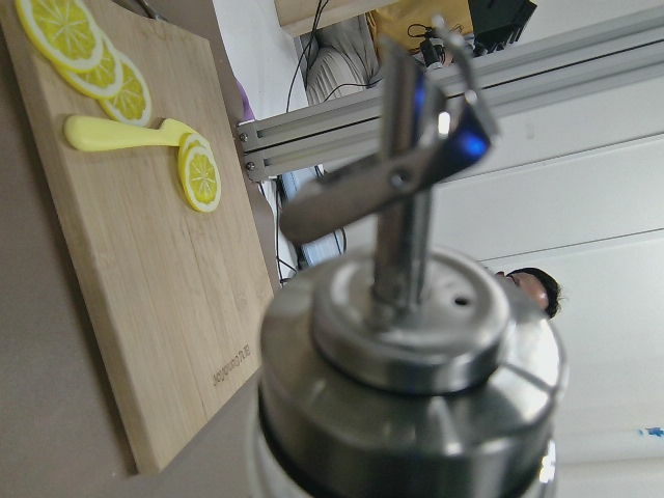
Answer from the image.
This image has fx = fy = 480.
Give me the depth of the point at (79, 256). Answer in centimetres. 29.2
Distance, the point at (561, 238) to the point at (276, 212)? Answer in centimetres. 182.8
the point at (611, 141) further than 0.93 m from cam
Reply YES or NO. YES
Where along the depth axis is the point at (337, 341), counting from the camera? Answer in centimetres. 13.6
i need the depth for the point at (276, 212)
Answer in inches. 35.1
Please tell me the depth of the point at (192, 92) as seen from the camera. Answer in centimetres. 44.1
